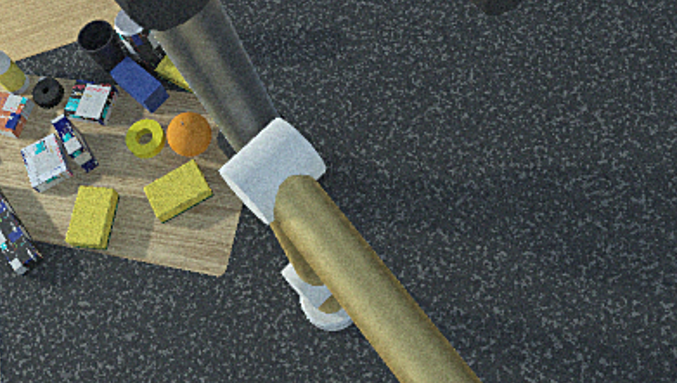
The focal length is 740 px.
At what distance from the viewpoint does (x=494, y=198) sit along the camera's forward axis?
3.858ft

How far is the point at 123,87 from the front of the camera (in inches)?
51.03

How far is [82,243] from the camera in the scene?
1.183m

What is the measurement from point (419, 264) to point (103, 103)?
24.24 inches

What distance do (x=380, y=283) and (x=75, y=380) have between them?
710 mm

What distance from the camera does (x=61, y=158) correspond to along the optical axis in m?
1.249

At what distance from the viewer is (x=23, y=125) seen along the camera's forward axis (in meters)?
1.311

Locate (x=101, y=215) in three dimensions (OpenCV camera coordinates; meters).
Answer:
(-0.394, 0.042, 1.196)

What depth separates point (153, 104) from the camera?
1.281m

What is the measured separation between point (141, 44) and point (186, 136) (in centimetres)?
20.0

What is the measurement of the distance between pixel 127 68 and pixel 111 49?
0.146ft

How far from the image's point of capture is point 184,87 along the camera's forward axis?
1.295m

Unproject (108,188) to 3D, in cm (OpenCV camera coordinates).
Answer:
(-38.9, -0.4, 121.5)

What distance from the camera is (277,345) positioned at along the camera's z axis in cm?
112.3
